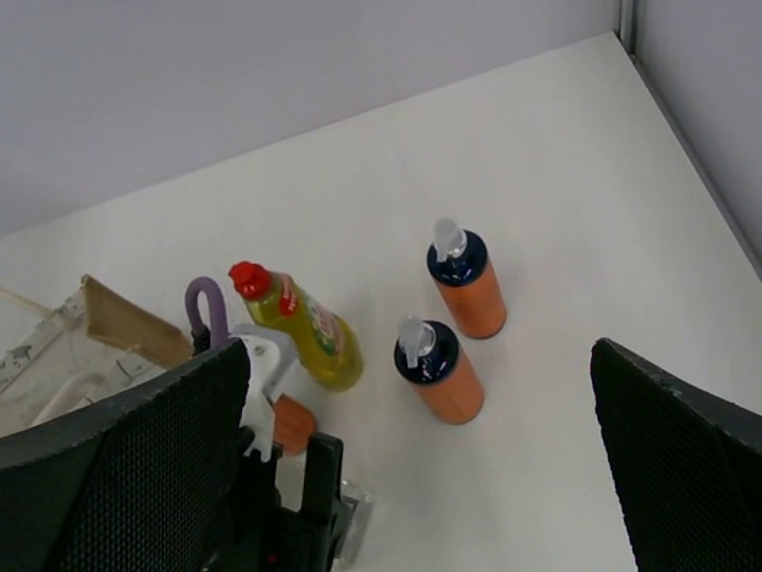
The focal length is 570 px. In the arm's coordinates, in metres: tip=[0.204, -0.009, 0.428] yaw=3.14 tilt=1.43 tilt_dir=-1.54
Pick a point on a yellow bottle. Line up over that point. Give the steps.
Yellow bottle: at (278, 306)
Where the gripper would land: (538, 532)
Error right in the image ≈ -0.191 m
Error up in the image ≈ 0.164 m
Image right, in the arm's axes = (cos(yaw), sin(yaw)) = (cos(3.14), sin(3.14)) = (-1.000, 0.002)
Image up, in the arm's axes = (-sin(yaw), cos(yaw)) = (-0.002, -1.000)
Move = error right · image right + error up · image up = -0.191 · (-1.000, 0.002) + 0.164 · (-0.002, -1.000) = (0.191, -0.164) m
Target = tip + move = (0.204, -0.009) + (0.191, -0.164) = (0.395, -0.173) m
Distance to move = √(0.191² + (-0.164)²) = 0.252 m
Lined up before moving (within 0.02 m)? 0.252 ≥ 0.02, so no
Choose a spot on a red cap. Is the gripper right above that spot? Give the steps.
Red cap: at (249, 277)
Where the gripper would land: (538, 532)
Error right in the image ≈ -0.199 m
Error up in the image ≈ 0.173 m
Image right, in the arm's axes = (cos(yaw), sin(yaw)) = (cos(3.14), sin(3.14)) = (-1.000, 0.002)
Image up, in the arm's axes = (-sin(yaw), cos(yaw)) = (-0.002, -1.000)
Move = error right · image right + error up · image up = -0.199 · (-1.000, 0.002) + 0.173 · (-0.002, -1.000) = (0.199, -0.173) m
Target = tip + move = (0.204, -0.009) + (0.199, -0.173) = (0.403, -0.182) m
Distance to move = √(0.199² + (-0.173)²) = 0.264 m
Lined up (within 0.02 m)? 0.264 ≥ 0.02, so no
